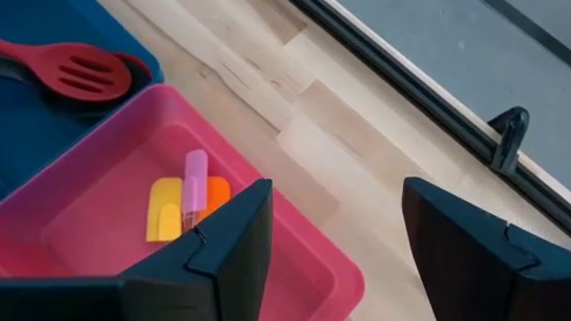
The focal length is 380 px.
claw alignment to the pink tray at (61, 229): Left: 9.5 inches, down: 6.0 inches
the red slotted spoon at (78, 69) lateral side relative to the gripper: Left
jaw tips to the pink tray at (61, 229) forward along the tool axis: 7.9 inches
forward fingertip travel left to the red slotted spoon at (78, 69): 10.6 inches
